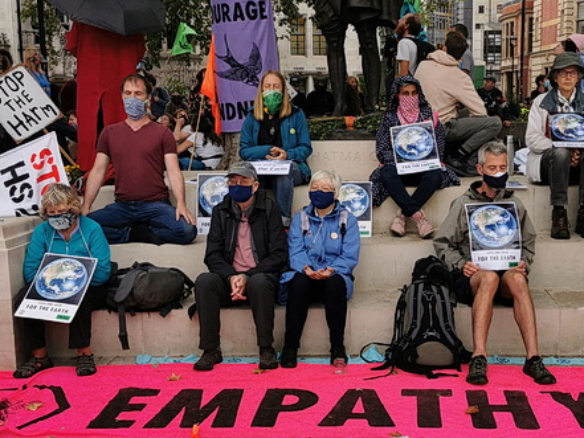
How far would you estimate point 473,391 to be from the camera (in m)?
5.28

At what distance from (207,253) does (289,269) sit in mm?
637

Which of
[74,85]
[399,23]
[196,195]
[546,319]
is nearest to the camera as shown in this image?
[546,319]

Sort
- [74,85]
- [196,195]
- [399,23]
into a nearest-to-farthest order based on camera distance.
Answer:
[196,195] < [399,23] < [74,85]

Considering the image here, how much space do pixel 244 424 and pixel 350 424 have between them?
0.65 metres

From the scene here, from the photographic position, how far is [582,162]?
6757 millimetres

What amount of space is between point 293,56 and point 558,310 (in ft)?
166

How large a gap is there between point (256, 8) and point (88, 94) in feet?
6.80

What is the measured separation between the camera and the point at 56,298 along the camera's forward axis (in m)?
5.98

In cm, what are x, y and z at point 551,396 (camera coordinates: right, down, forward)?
(173, 118, 516)

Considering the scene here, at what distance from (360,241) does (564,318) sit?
185cm

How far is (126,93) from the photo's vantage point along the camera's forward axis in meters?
6.94

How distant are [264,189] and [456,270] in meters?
1.88

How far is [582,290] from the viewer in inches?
256

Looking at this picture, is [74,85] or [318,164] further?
[74,85]

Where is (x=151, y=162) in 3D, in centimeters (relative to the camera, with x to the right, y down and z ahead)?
(-118, -48, 690)

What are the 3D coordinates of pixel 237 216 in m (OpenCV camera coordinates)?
(-0.41, -0.02, 6.19)

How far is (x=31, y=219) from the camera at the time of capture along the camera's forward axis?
6608mm

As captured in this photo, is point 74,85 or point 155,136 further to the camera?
point 74,85

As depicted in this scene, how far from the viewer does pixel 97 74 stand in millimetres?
8930

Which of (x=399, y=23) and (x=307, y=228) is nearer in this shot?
(x=307, y=228)

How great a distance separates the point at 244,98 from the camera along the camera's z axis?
8.59 meters

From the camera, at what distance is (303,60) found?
55.1 m
